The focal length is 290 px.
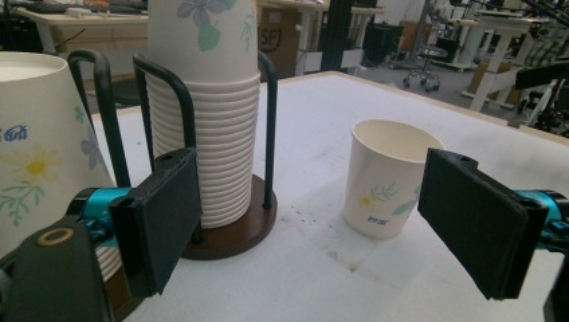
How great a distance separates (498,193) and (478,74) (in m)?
3.61

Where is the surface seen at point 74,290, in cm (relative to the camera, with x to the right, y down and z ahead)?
(-3.4, 2.1, 4.7)

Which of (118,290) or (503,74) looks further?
(503,74)

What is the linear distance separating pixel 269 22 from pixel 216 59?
259.7 centimetres

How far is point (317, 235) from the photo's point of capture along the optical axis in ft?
0.79

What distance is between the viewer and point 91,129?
153mm

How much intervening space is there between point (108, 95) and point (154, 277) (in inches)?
3.80

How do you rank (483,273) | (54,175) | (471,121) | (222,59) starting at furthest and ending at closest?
1. (471,121)
2. (222,59)
3. (54,175)
4. (483,273)

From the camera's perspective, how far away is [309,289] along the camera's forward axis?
0.20 metres

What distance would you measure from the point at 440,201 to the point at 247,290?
14.4 centimetres

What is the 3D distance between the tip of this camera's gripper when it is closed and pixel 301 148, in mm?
258

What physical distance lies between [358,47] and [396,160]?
9.468 feet

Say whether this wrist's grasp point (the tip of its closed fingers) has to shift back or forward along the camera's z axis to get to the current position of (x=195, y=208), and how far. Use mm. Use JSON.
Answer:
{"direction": "back", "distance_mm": 20}

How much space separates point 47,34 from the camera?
1.38 metres

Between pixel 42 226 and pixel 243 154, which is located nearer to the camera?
pixel 42 226

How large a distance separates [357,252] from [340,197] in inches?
2.72

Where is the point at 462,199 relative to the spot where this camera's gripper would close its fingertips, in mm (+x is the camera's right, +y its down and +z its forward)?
(40, 3, -33)

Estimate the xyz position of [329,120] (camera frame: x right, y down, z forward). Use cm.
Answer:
(7.1, -6.5, 46.1)

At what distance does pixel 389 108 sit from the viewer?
1.775 feet

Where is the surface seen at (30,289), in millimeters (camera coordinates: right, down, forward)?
(-41, 21, 47)

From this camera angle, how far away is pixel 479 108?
8.179 ft

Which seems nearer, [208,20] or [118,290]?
[208,20]

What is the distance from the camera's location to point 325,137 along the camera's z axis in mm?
404

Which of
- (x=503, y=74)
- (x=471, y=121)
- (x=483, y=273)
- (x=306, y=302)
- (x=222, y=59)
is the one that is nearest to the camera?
(x=483, y=273)

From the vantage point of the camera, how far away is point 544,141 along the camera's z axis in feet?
1.56

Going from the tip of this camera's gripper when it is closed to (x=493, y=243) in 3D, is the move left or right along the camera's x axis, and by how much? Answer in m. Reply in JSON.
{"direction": "right", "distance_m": 0.040}

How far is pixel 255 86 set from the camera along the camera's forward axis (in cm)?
18.7
